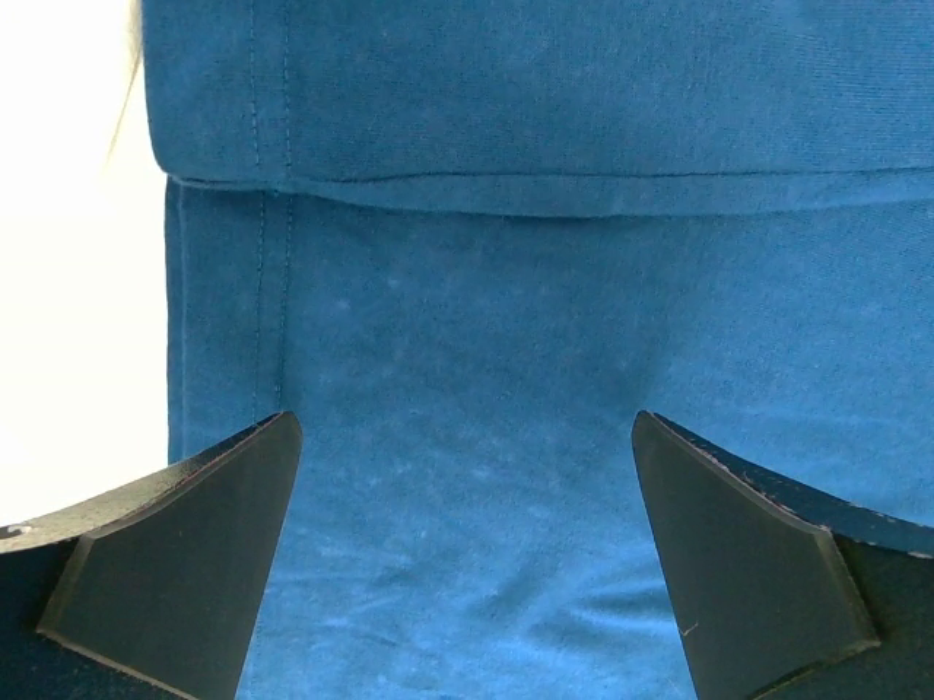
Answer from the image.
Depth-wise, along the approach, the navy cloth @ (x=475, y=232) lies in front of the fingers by 3.1 centimetres.
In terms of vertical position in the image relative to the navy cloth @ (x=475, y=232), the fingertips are further down.
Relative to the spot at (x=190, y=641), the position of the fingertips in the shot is higher.
